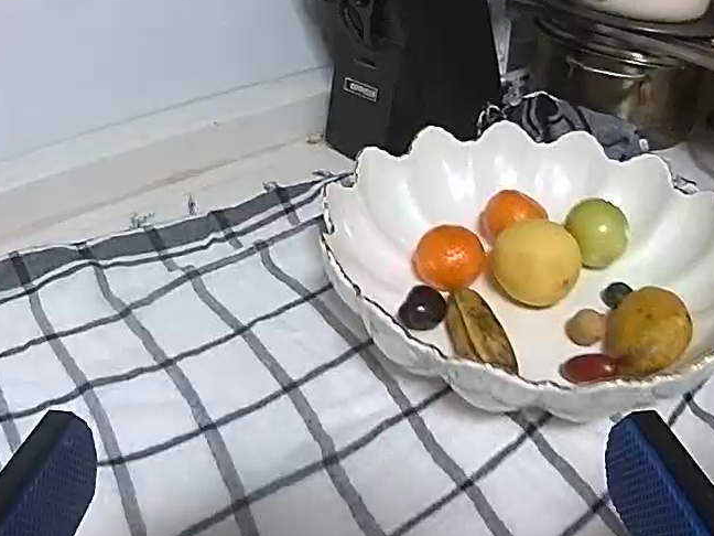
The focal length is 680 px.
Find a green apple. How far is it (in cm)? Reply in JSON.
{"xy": [597, 229], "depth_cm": 44.8}
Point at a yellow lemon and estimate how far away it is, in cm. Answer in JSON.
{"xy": [537, 259], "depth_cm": 40.9}
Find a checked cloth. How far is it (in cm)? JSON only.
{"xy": [247, 527], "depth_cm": 30.4}
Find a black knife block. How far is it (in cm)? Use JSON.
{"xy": [412, 22], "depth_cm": 53.6}
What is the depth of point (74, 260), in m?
0.48
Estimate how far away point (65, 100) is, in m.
0.51
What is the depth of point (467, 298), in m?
0.40
